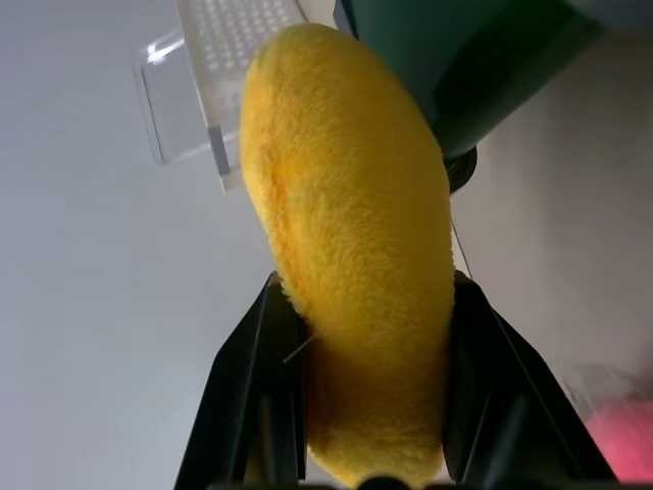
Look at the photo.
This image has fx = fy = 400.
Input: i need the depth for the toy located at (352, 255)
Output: 0.060 m
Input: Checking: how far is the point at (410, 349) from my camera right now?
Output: 0.064 m
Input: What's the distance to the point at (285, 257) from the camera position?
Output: 0.067 m
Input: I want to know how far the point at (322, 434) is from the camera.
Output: 0.072 m
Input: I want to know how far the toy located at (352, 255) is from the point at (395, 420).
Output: 0.030 m
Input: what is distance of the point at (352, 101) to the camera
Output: 0.061 m
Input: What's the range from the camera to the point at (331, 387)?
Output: 0.068 m
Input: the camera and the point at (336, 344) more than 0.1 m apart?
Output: no
